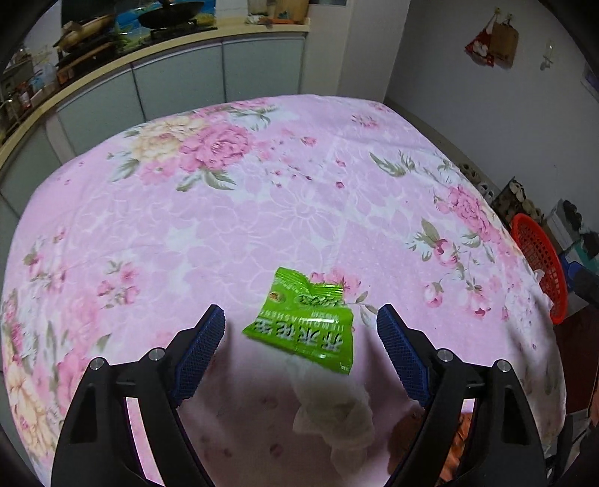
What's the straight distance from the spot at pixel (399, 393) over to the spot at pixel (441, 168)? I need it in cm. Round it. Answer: It comes to 27cm.
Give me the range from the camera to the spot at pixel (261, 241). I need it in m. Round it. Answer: Roughly 0.17m.
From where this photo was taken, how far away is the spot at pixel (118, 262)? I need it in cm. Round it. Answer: That's 14cm.
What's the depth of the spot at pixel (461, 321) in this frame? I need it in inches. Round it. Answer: Maybe 6in.
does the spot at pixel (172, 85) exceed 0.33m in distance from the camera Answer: yep
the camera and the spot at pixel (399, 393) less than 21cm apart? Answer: yep
